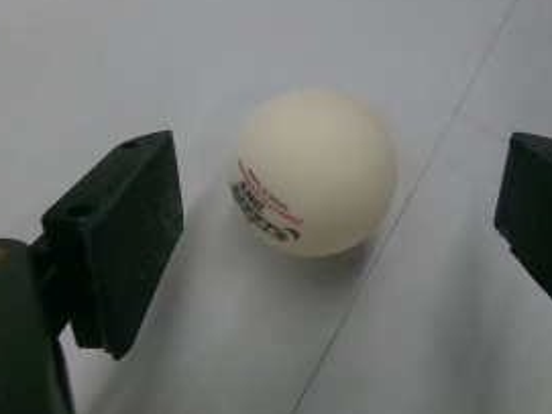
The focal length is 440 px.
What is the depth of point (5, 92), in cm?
12.1
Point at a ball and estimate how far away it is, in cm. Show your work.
Location: (316, 172)
Opposite edges: (299, 256), (328, 91)
Size in pixels = √((328 − 299)² + (256 − 91)²) = 168 px
Actual size ≈ 3.7 cm
Distance from the camera = focal length × actual size / size in pixels = 440 × 3.7 / 168 = 9.7 cm
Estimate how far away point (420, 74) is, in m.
0.153
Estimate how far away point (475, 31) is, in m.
0.167
